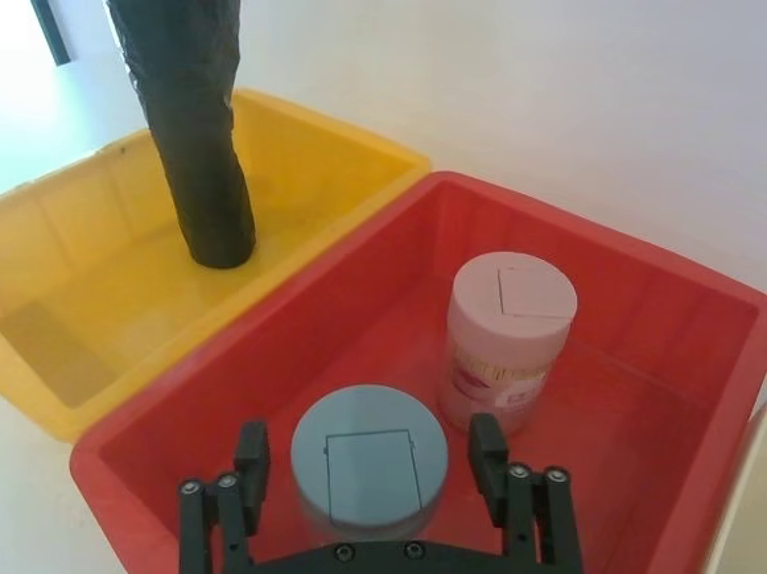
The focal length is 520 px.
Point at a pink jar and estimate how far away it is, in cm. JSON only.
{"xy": [511, 338], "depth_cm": 19.7}
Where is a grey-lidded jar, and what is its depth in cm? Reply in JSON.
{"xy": [368, 455], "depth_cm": 16.1}
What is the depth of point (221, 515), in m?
0.137
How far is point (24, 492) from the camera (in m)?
0.244
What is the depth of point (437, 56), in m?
0.344
